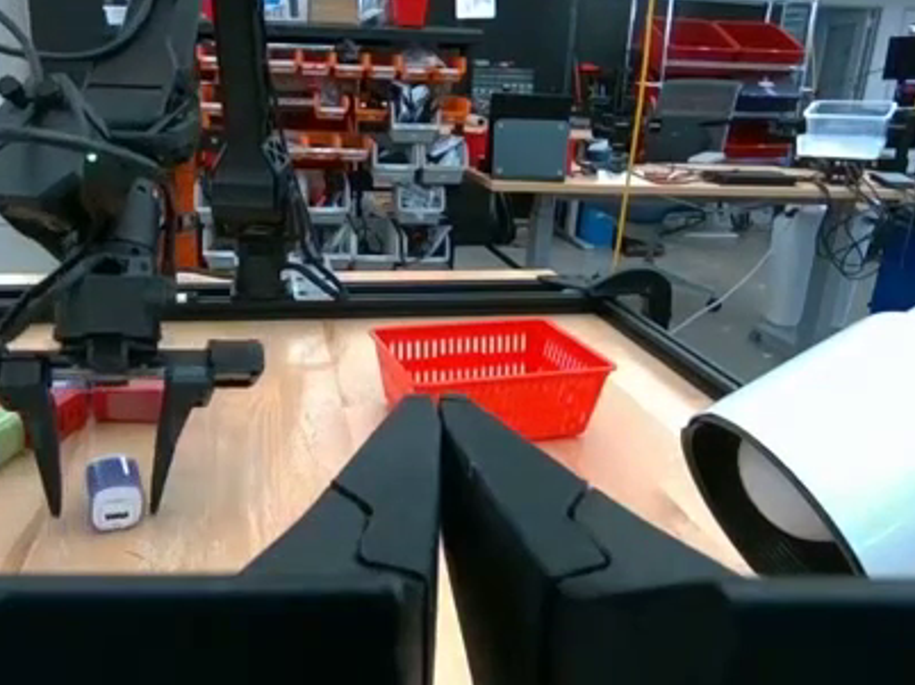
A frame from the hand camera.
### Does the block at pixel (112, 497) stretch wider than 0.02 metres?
yes

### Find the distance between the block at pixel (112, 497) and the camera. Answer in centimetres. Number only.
41.4

